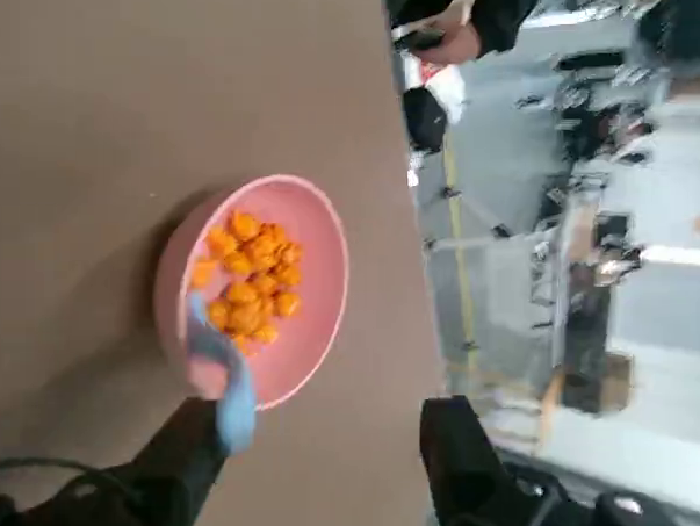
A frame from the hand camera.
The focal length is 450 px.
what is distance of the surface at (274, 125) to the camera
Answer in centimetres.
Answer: Estimated at 32.0 centimetres.
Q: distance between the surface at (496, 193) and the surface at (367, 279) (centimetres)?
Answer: About 349.3 centimetres, straight-line.
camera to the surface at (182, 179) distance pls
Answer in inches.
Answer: About 10.3 inches from the camera.
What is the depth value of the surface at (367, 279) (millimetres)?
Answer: About 464 millimetres.
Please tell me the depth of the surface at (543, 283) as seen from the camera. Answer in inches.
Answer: That's 98.8 inches.
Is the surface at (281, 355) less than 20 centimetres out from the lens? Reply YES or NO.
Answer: NO.
